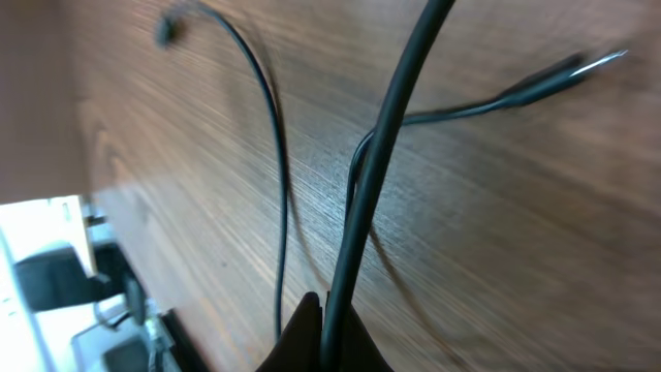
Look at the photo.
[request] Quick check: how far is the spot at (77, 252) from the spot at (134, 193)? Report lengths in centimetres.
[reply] 202 cm
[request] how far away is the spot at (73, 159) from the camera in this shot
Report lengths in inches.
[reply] 24 in
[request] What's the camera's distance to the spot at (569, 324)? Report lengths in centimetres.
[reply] 10 cm
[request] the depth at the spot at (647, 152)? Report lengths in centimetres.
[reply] 8 cm
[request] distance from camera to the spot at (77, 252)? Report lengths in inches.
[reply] 78 in
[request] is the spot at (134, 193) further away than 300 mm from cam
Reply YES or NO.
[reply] YES
